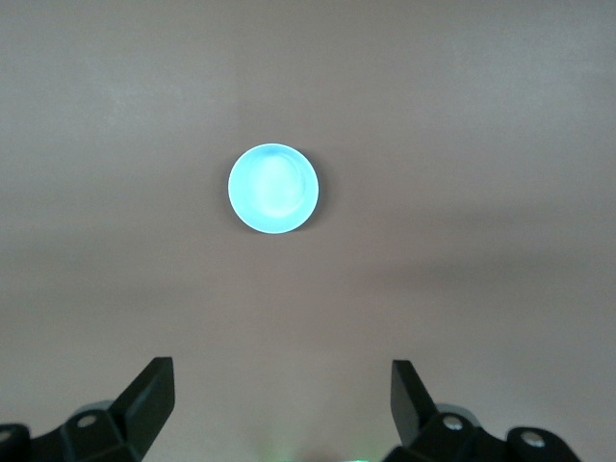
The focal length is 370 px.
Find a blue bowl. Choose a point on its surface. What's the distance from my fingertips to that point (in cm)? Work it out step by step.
Where the fingertips would meet: at (285, 368), depth ≈ 16.4 cm
Blue bowl: at (272, 178), depth ≈ 53.2 cm
Forward = object depth − fingertip depth = 53.2 − 16.4 = 36.8 cm
Right of the fingertips ≈ -4.3 cm
Down from the fingertips ≈ -13.7 cm
Straight-line distance = √(forward² + right² + down²) = √(36.8² + (-4.3)² + (-13.7)²) = 39.5 cm
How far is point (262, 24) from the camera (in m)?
0.485
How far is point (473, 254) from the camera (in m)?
0.563
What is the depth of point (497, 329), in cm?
59.4
